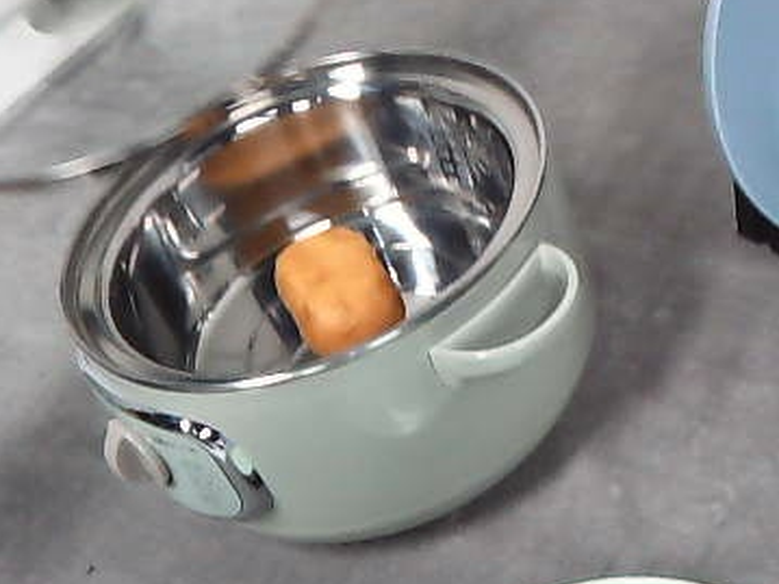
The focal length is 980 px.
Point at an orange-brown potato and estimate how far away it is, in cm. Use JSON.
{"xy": [335, 285], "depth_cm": 47.3}
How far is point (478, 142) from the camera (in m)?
0.49
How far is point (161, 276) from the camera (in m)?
0.50
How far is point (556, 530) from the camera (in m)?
0.47
